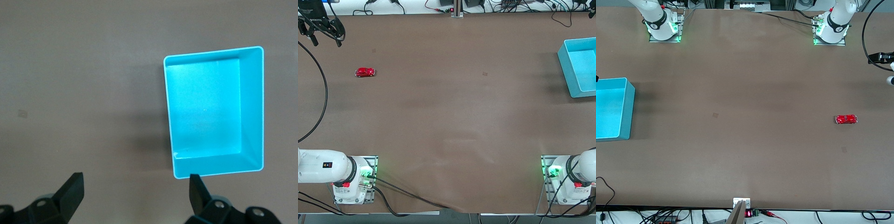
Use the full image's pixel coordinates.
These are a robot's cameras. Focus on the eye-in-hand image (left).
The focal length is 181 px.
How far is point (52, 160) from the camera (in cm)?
58.2
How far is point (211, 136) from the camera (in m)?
0.562
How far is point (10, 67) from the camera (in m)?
0.535
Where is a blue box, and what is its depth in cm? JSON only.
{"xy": [251, 107], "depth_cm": 49.3}
